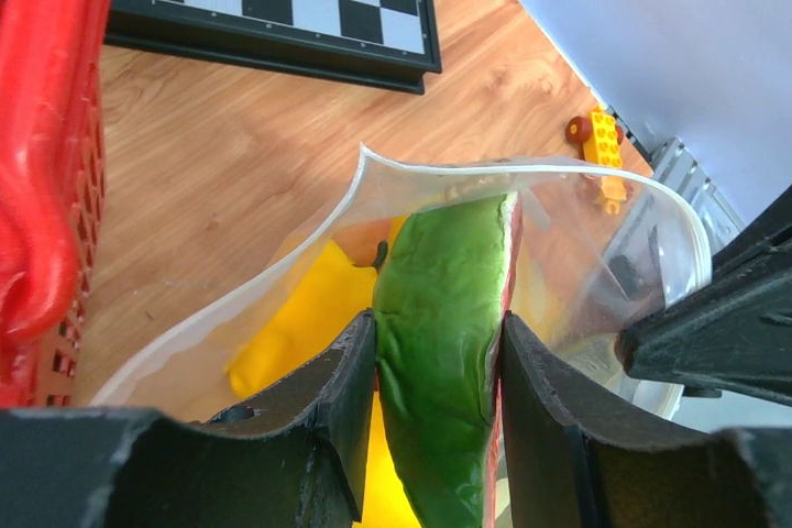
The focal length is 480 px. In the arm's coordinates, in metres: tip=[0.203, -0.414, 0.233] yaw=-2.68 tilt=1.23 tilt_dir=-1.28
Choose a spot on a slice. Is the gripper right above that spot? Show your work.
Slice: pixel (438, 330)
Going straight down, the gripper lands at: (440, 324)
Offset right in the image ≈ -0.009 m
Offset up in the image ≈ -0.005 m
Image right, in the arm's axes = (cos(yaw), sin(yaw)) = (cos(-2.68), sin(-2.68)) = (-0.895, -0.445)
Image up, in the arm's axes = (-sin(yaw), cos(yaw)) = (0.445, -0.895)
Move = offset right · image right + offset up · image up = -0.009 · (-0.895, -0.445) + (-0.005) · (0.445, -0.895) = (0.006, 0.008) m
Target = tip + move = (0.203, -0.414) + (0.006, 0.008) = (0.209, -0.406) m
Distance to move = √(0.006² + 0.008²) = 0.010 m
Lined up (within 0.02 m)? 0.010 < 0.02, so yes
